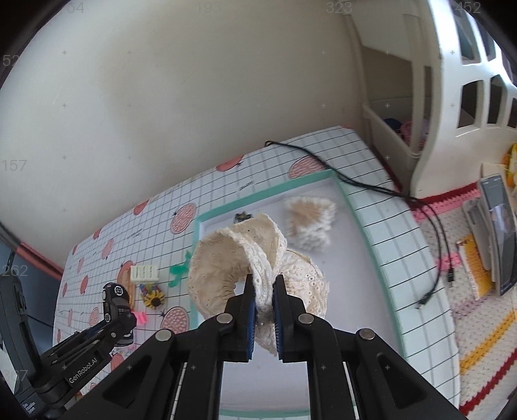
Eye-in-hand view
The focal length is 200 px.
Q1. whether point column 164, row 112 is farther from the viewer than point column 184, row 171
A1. no

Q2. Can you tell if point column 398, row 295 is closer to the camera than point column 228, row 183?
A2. yes

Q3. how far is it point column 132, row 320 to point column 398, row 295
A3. 29.0 centimeters

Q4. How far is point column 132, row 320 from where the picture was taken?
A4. 15.8 centimeters

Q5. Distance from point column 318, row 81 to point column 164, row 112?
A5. 36.0 centimeters

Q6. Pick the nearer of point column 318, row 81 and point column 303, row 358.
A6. point column 303, row 358

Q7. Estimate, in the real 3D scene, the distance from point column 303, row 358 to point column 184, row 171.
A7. 55.6 centimeters

